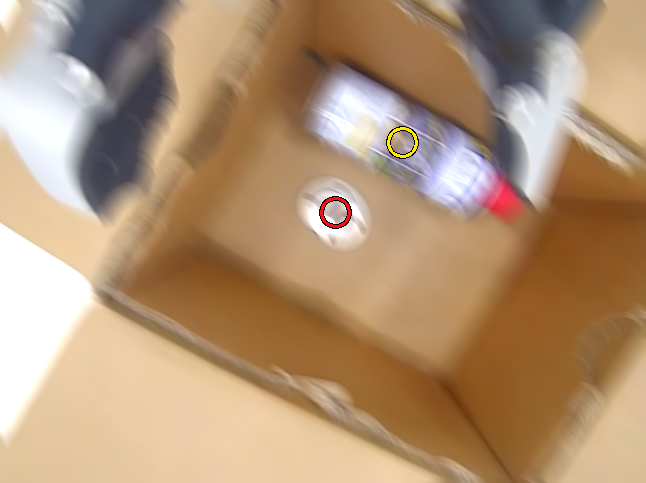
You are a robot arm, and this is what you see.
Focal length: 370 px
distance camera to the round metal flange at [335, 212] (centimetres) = 35.9
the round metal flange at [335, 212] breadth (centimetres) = 5.8
